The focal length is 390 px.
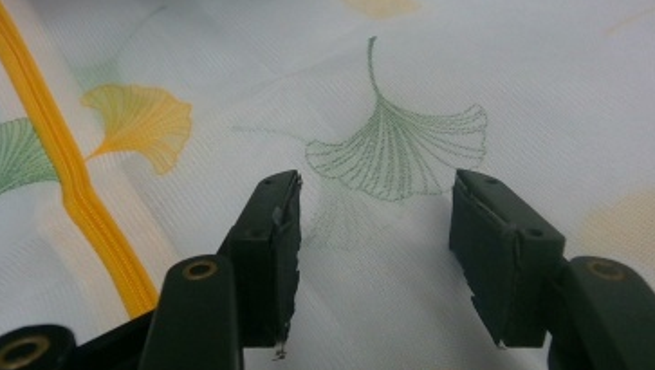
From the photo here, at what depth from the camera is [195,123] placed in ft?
0.446

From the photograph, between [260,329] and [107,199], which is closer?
[260,329]

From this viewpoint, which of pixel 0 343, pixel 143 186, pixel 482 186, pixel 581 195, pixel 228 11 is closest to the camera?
pixel 0 343

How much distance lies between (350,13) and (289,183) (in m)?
0.088

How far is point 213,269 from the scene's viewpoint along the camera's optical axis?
0.068 m

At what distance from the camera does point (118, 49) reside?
158 mm

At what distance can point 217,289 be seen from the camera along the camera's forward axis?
0.063 meters

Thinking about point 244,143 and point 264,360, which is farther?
point 244,143

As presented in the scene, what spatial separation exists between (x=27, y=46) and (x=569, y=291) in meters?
0.209

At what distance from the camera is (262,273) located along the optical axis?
2.79 inches

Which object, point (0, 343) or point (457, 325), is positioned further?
point (457, 325)

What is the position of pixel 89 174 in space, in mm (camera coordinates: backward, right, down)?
(-134, -80, -4)

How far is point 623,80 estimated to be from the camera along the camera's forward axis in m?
0.119

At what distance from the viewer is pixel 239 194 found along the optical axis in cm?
12.2

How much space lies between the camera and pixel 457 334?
97 mm

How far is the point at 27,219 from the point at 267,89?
8.9 centimetres

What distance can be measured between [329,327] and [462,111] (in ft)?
0.251

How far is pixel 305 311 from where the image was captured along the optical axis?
104mm

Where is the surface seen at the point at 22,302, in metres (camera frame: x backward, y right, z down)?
(-0.118, -0.089, 0.034)

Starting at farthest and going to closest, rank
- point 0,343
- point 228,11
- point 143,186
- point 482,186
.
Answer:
point 228,11, point 143,186, point 482,186, point 0,343

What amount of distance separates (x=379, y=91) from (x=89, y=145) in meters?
0.102

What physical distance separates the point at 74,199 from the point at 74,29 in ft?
0.270

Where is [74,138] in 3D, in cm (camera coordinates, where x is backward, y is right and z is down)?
(-14.2, -8.9, -1.7)
